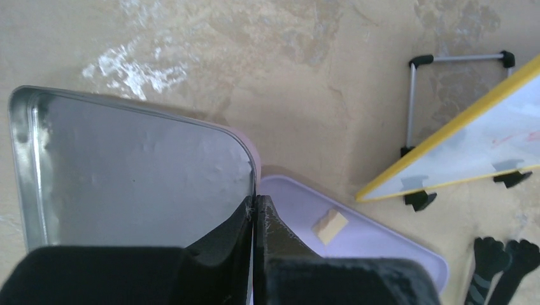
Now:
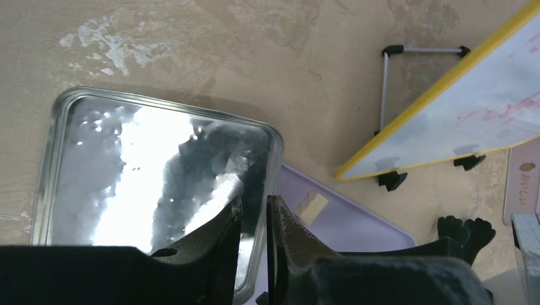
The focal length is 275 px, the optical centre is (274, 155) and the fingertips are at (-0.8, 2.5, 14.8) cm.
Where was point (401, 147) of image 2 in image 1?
[432, 166]
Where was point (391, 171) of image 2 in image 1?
[418, 190]
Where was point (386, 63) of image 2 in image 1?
[414, 75]
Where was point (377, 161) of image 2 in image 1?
[404, 180]
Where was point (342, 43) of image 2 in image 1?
[364, 56]
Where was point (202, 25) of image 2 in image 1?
[216, 47]
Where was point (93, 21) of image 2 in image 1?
[113, 51]
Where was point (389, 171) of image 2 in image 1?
[416, 190]
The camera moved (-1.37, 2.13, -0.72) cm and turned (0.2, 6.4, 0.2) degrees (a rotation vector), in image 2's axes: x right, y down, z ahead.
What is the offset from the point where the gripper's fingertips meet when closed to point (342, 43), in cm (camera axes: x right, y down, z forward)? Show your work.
Same point in image 1: (364, 56)
Lens distortion: small
With the camera's turn undone = (364, 56) rotated by (-0.2, -6.4, -0.2) degrees = (331, 60)
Parallax in y = 60 − 43 = 17 px
Pixels from centre = 60 − 155 = -95 px
Depth = (focal length × move down − pixels from centre × move ahead) ÷ parallax = (275 × 2.13 − (-95) × (-0.72)) ÷ 17 = (585.75 − 68.4) ÷ 17 = 517.35 ÷ 17 = 30.4 cm
Right of the camera ≈ 7.7 cm
Down from the camera ≈ -12.5 cm
From the fingertips = (right, down, depth) − fingertips = (7.7, -12.5, 30.4) − (-0.8, 2.5, 14.8) = (8.5, -15.0, 15.6) cm
Would the fingertips close on that exact spot? no
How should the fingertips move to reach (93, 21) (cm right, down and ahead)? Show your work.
Same point in image 1: (113, 51)
Lens distortion: small
With the camera's turn undone = (113, 51) rotated by (-0.2, -6.4, -0.2) degrees = (69, 45)
Parallax in x = 69 − 93 = -24 px
Pixels from centre = 69 − 274 = -205 px
Depth = (focal length × move right − pixels from centre × move ahead) ÷ parallax = (275 × (-1.37) − (-205) × (-0.72)) ÷ (-24) = (-376.75 − 147.6) ÷ (-24) = -524.35 ÷ (-24) = 21.8 cm
Right of the camera ≈ -14.5 cm
Down from the camera ≈ -10.8 cm
From the fingertips = (right, down, depth) − fingertips = (-14.5, -10.8, 21.8) − (-0.8, 2.5, 14.8) = (-13.7, -13.3, 7.0) cm
Would the fingertips close on that exact spot? no
